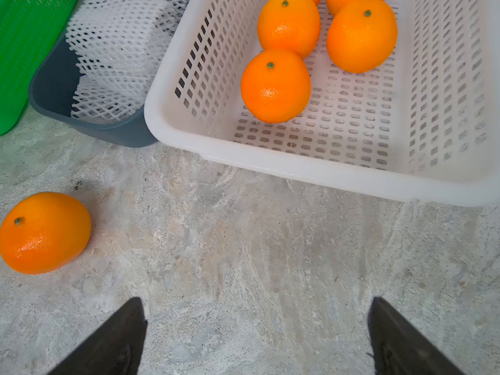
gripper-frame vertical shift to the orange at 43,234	7.4 cm down
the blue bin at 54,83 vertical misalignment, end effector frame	3.1 cm up
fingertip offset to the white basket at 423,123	16.5 cm right; 1.0 cm up; 17.7 cm forward
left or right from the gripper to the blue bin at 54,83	left
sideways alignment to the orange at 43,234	19.8 cm left
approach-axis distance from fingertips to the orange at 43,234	12.3 cm
